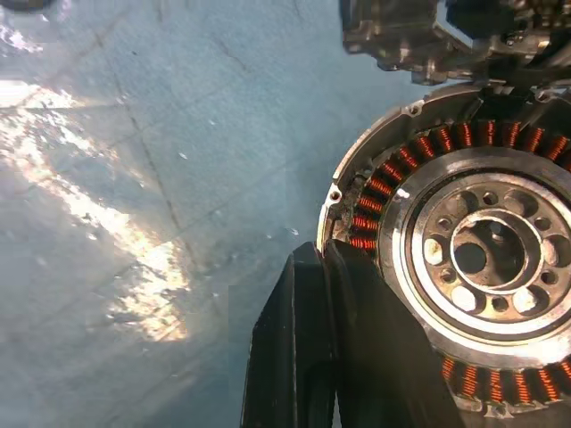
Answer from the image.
The camera is separated from the motor housing @ (464,259) by ten centimetres.
Straight-line distance, the spot at (461,150) to the lid @ (427,36): four centimetres.
As for the spot at (191,378) and the lid @ (427,36), the farther away is the spot at (191,378).
From where the picture was taken, the spot at (461,150) is about ten centimetres away.
In this image, the depth of the spot at (252,377) is roughly six centimetres.
